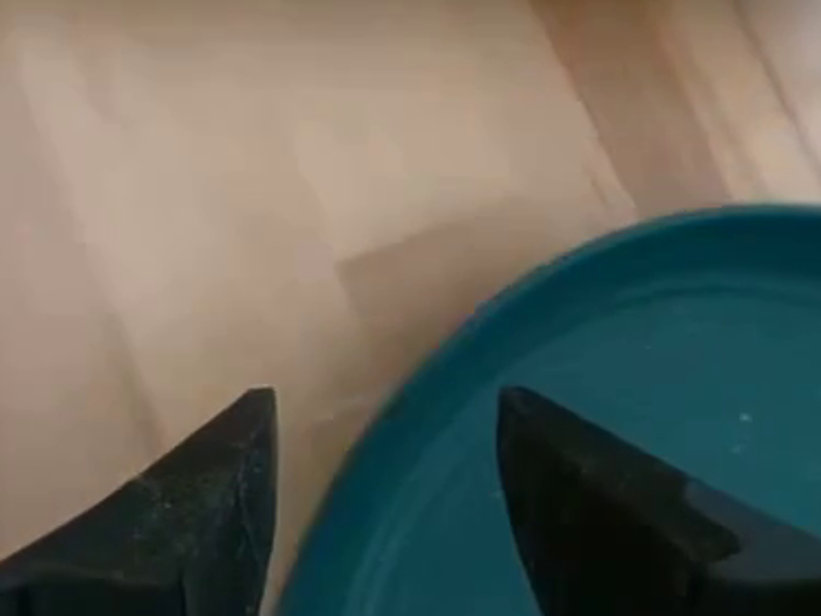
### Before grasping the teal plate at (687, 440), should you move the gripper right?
yes

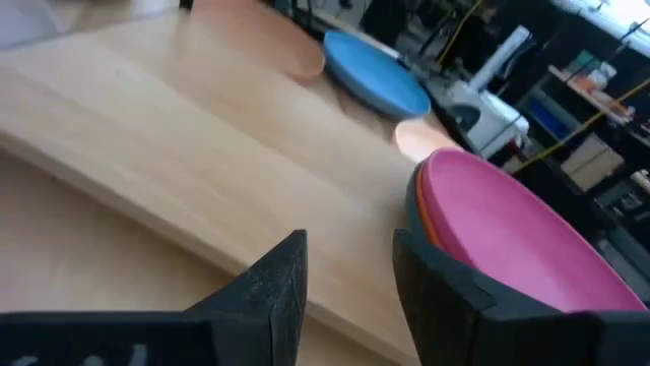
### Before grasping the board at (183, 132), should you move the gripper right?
no

